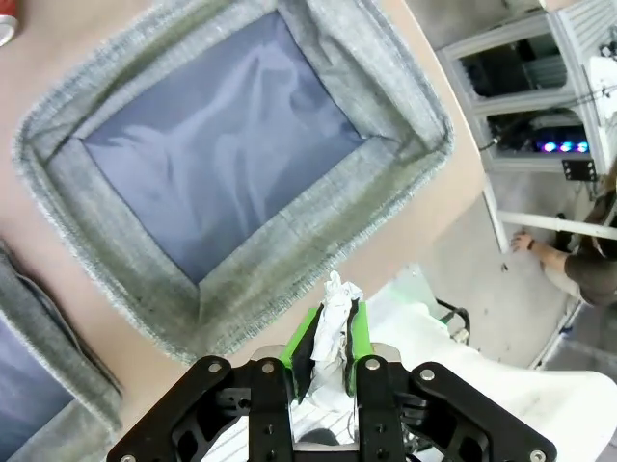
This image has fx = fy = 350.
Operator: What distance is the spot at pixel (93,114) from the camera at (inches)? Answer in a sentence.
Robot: The camera sees the spot at pixel (93,114) at a depth of 8.9 in.
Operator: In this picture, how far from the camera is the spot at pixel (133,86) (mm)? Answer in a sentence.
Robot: Measured from the camera, the spot at pixel (133,86) is 237 mm away.
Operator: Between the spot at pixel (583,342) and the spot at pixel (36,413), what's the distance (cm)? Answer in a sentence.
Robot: The vector from the spot at pixel (583,342) to the spot at pixel (36,413) has a length of 318.7 cm.
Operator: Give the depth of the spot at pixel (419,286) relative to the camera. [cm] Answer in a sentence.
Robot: The spot at pixel (419,286) has a depth from the camera of 56.4 cm.
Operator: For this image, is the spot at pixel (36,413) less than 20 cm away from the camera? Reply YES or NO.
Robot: NO
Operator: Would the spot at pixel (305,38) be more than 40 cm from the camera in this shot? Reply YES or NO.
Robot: NO
